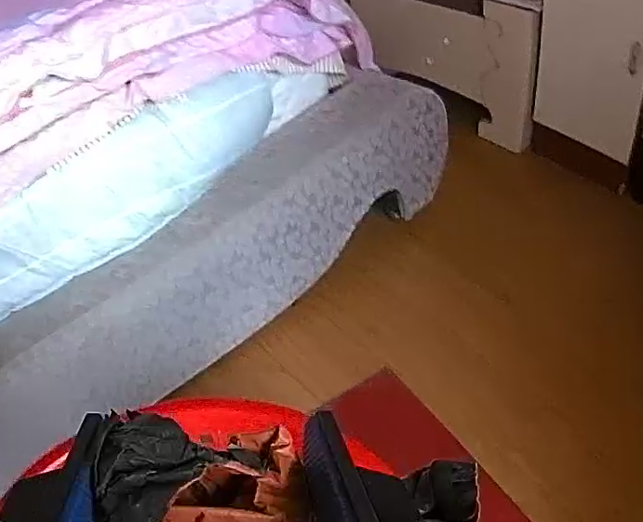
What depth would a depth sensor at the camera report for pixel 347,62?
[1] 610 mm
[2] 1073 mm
[2]
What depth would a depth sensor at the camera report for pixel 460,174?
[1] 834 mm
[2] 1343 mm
[2]
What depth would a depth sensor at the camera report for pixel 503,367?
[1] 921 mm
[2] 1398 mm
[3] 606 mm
[1]
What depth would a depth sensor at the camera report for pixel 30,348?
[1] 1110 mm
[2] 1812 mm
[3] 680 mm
[3]
